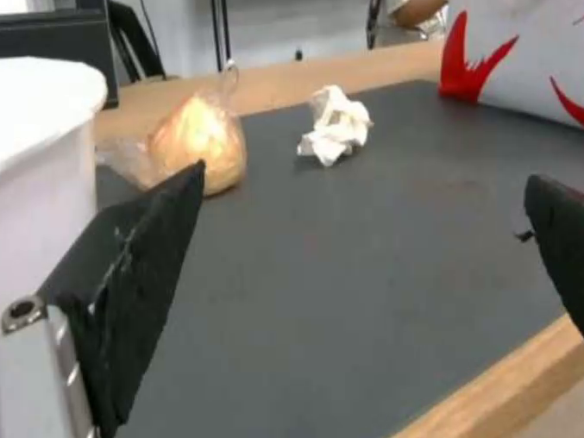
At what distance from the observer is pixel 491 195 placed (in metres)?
0.313

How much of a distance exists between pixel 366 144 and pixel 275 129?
10.7cm

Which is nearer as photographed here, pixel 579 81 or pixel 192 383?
pixel 192 383

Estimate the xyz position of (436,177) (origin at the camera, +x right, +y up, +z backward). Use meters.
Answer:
(0.123, 0.027, -0.345)

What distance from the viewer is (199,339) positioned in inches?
8.69

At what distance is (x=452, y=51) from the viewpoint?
1.652ft

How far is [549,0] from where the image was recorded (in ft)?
1.193

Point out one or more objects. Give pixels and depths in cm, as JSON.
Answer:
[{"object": "crumpled tissue", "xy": [336, 125], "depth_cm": 38.7}]

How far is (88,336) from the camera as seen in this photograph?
79 millimetres

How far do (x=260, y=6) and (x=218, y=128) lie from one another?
2.831 meters

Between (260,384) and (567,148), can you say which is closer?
(260,384)

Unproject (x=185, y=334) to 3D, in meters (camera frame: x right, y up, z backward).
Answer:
(-0.054, -0.044, -0.224)

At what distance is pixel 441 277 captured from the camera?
0.241 meters

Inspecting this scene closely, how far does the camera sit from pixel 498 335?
0.660 feet

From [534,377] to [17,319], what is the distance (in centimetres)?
19.4

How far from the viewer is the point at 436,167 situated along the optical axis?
36.1cm

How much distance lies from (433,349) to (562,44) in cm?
30.9
